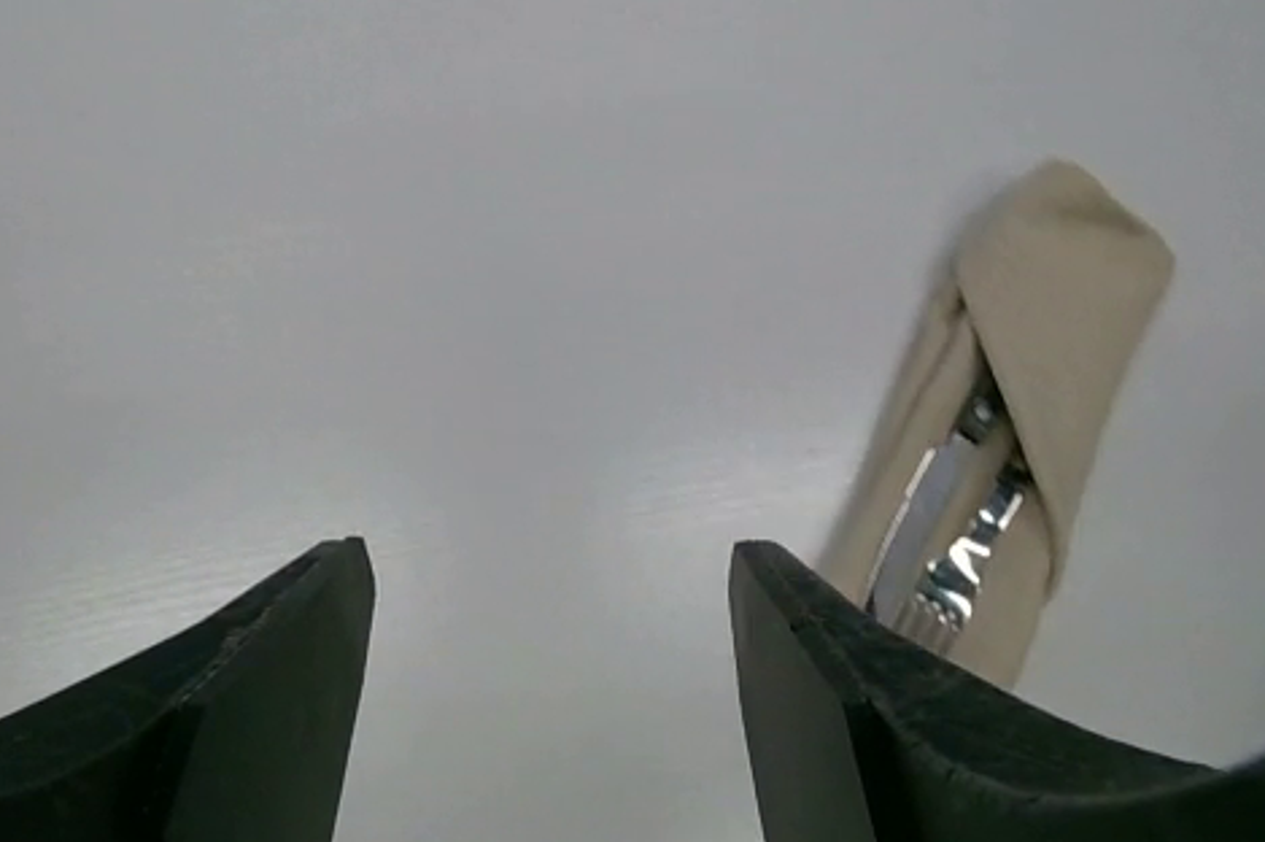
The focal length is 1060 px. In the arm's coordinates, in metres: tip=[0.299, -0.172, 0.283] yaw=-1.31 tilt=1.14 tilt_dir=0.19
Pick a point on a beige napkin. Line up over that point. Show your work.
Beige napkin: at (1047, 300)
Where the gripper would land: (479, 656)
Error right in the picture ≈ 0.240 m
Error up in the picture ≈ 0.148 m
Picture right, in the arm's axes = (cos(yaw), sin(yaw)) = (cos(-1.31), sin(-1.31)) = (0.258, -0.966)
Picture up, in the arm's axes = (-sin(yaw), cos(yaw)) = (0.966, 0.258)
Move = error right * picture right + error up * picture up = 0.240 * (0.258, -0.966) + 0.148 * (0.966, 0.258) = (0.205, -0.194) m
New position = tip + move = (0.299, -0.172) + (0.205, -0.194) = (0.504, -0.366) m
Length of the move = sqrt(0.205^2 + (-0.194)^2) = 0.282 m
Lined up before the move (within 0.02 m)? 0.282 >= 0.02, so no
